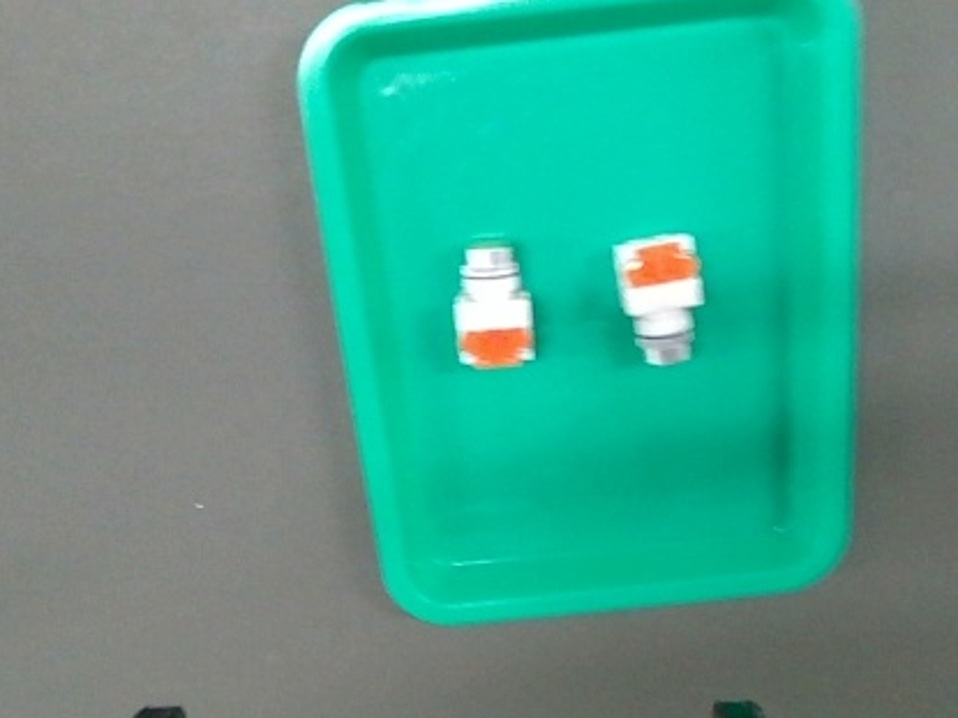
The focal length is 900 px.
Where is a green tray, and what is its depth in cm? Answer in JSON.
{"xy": [365, 462], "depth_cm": 48.3}
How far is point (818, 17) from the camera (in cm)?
41.5
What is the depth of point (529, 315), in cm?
48.0
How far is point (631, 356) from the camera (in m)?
0.494
